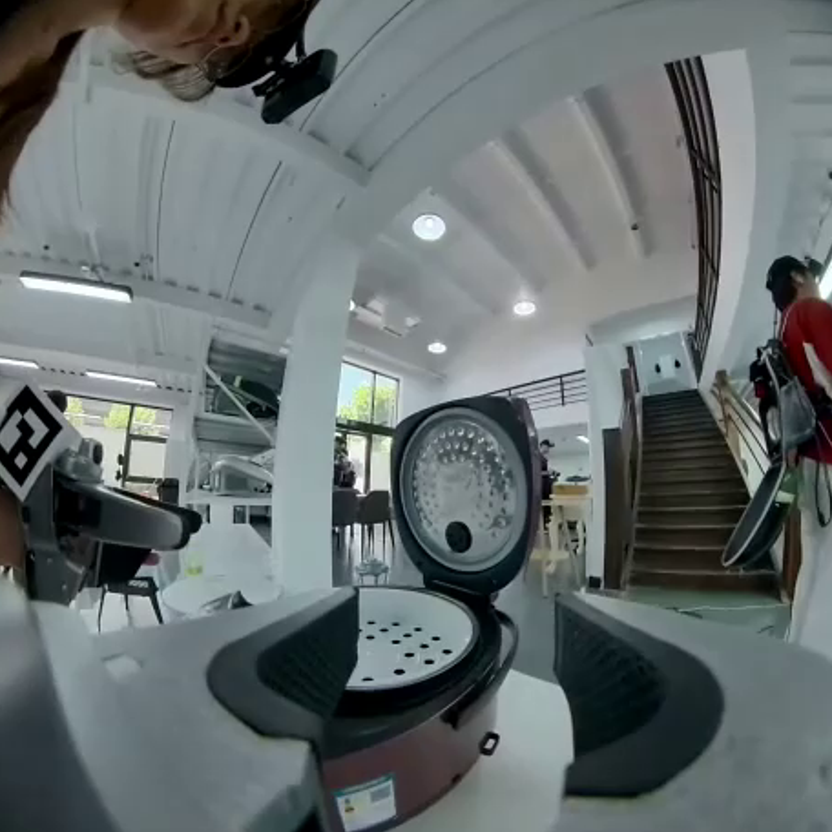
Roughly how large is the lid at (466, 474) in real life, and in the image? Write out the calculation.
Real size ≈ 26.5 cm
Edges: (466, 400), (466, 590)
Apparent size = 590 - 400 = 190 px
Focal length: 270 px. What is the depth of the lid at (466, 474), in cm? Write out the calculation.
Distance from the camera = focal length × real size / apparent size = 270 × 26.5 / 190 = 37.7 cm
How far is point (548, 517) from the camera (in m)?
2.587
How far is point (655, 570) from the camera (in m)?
1.855
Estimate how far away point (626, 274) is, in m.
4.747
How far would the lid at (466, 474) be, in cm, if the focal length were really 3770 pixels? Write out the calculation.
Distance from the camera = focal length × real size / apparent size = 3770 × 26.5 / 190 = 525.8 cm
